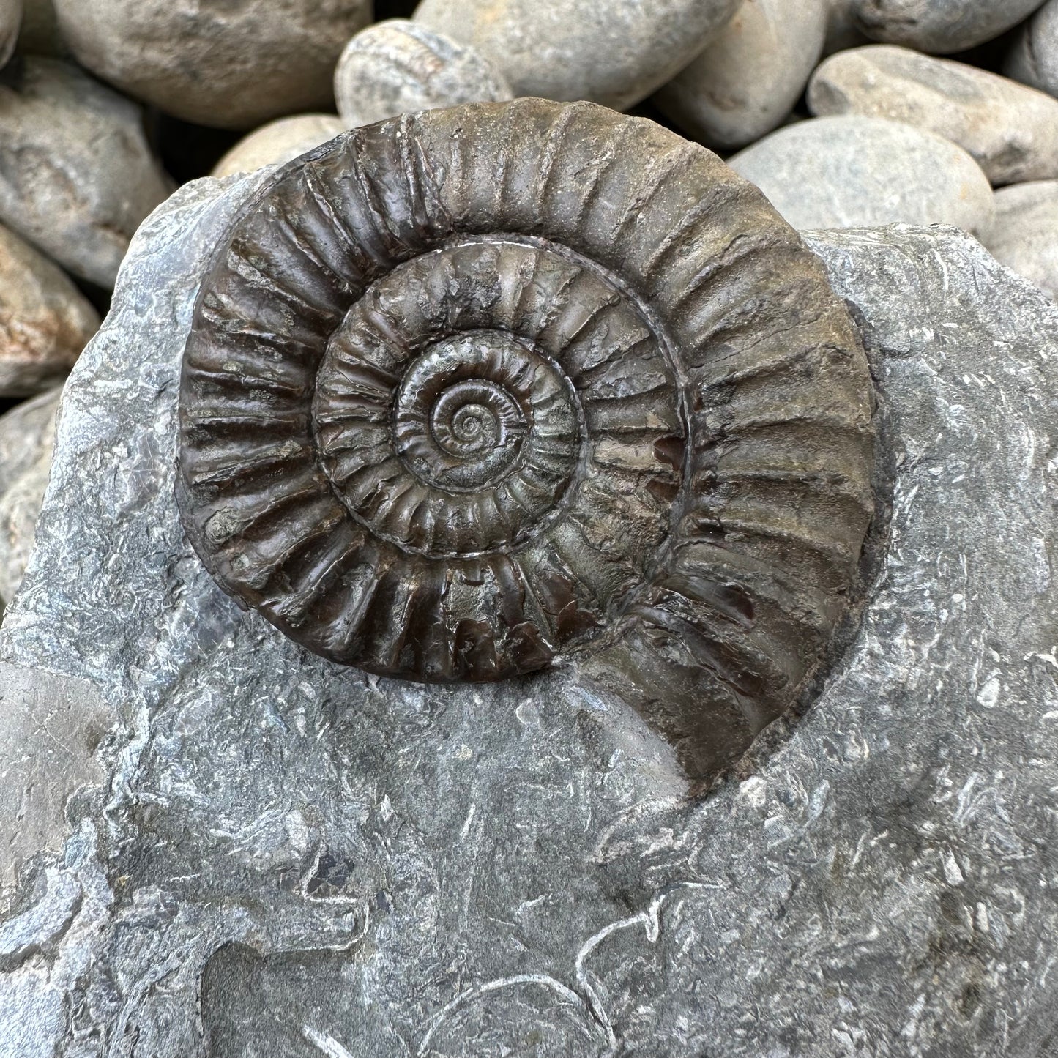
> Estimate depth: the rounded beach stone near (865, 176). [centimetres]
16.5 centimeters
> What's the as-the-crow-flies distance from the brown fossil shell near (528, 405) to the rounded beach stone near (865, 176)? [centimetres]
6.4 centimeters
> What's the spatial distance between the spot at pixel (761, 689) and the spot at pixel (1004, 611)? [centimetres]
2.5 centimeters
